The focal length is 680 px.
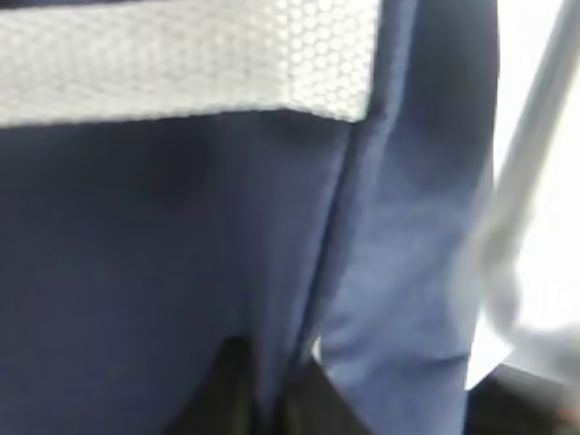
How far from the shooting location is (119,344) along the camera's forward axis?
0.130 metres

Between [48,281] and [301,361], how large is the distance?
54mm

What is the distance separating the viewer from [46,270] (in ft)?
0.418

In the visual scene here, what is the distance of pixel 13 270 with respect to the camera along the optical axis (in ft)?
0.416

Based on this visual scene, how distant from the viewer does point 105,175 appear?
127mm

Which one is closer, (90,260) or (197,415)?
(197,415)

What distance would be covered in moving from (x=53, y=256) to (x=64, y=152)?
0.020 meters

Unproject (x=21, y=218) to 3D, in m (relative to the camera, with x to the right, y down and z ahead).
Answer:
(-0.051, 0.000, 0.126)

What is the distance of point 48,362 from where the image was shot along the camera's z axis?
0.424ft

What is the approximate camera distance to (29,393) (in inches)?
5.09

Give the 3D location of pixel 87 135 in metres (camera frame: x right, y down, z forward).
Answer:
(-0.038, -0.015, 0.125)

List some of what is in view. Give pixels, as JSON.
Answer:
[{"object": "grey strap handle", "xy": [90, 55]}]

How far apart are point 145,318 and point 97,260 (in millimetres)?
15

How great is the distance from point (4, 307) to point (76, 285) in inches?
0.56

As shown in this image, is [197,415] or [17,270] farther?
[17,270]

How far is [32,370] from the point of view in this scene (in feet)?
0.423

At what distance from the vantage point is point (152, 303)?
13.0cm

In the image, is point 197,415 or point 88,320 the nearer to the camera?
point 197,415
